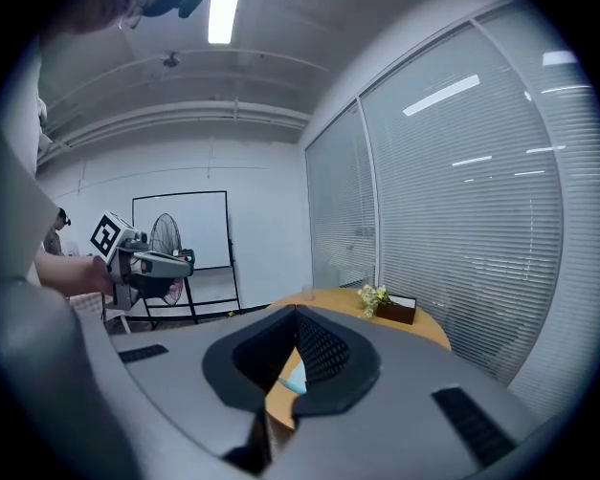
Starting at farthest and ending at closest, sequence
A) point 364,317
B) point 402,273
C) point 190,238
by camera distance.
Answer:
point 190,238
point 402,273
point 364,317

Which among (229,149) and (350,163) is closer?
(350,163)

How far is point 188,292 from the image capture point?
115.1cm

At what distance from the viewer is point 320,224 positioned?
1.894 m

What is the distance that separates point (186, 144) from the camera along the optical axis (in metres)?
1.660

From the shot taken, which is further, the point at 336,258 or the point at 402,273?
the point at 336,258

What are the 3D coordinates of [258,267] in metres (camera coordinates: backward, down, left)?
(-2.150, 0.420, 0.630)

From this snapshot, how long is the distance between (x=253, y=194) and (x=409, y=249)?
206.2 centimetres

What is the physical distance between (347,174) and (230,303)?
7.732 feet

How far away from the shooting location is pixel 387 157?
35.43 inches

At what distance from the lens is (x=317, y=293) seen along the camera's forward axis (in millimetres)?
1110

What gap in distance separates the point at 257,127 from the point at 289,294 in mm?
2914

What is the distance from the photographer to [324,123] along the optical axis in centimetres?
150.7

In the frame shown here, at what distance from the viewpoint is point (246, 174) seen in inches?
80.77

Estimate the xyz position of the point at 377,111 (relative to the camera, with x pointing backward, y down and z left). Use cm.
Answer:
(-86.0, -105.1, -63.8)

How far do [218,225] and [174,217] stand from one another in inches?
22.94

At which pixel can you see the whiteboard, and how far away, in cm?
[184, 229], 149.9 cm

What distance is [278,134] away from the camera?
2.202 meters
